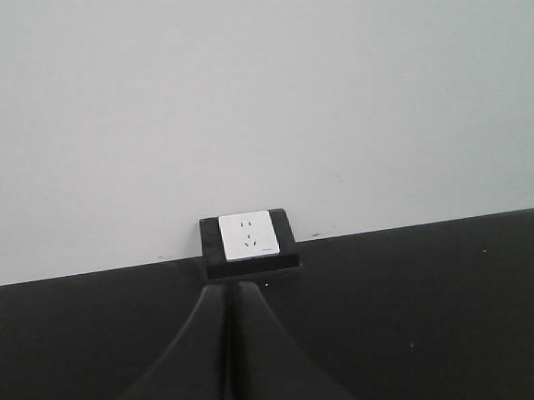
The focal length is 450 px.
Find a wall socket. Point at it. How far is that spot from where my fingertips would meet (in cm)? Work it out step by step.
Where the fingertips would meet: at (229, 313), depth ≈ 12.0 cm
Wall socket: at (249, 234), depth ≈ 72.7 cm
Ahead = object depth - fingertip depth = 72.7 - 12.0 = 60.7 cm
Right of the fingertips ≈ 3.3 cm
Down from the fingertips ≈ 2.6 cm
Straight-line distance = √(ahead² + right² + down²) = √(60.7² + 3.3² + 2.6²) = 60.8 cm
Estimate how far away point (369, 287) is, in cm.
64.1
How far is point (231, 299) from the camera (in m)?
0.11
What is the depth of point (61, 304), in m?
0.67
